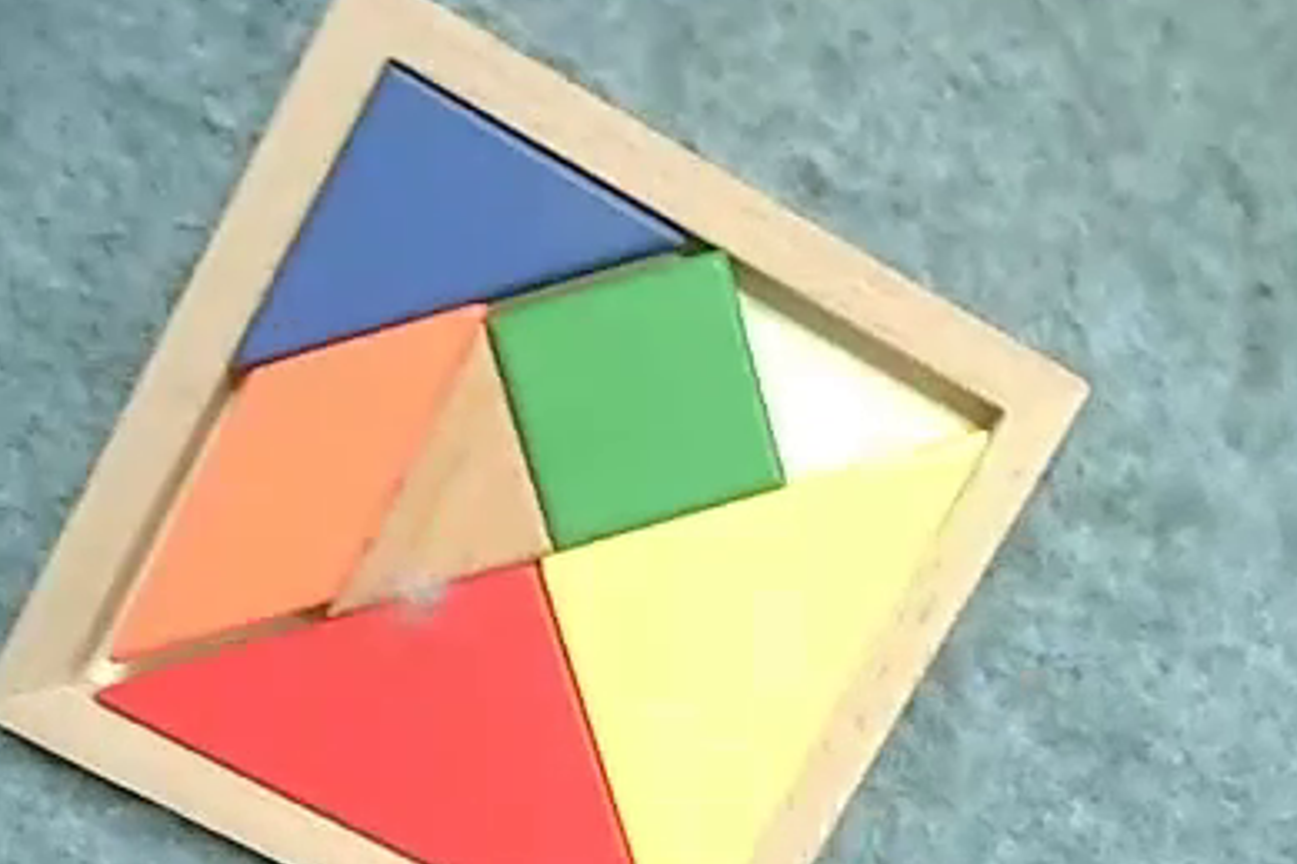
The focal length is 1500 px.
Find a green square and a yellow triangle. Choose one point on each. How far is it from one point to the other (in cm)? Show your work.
Green square: at (631, 378), depth ≈ 21.8 cm
Yellow triangle: at (721, 628), depth ≈ 22.5 cm
Gap in the image plane ≈ 3.8 cm
Depth gap = 22.5 - 21.8 = 0.7 cm
Straight-line distance = √(gap in the image plane² + depth gap²) = √(3.8² + 0.7²) = 3.9 cm
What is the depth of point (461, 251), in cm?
21.5
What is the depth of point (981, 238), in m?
0.228
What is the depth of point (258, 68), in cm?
21.9
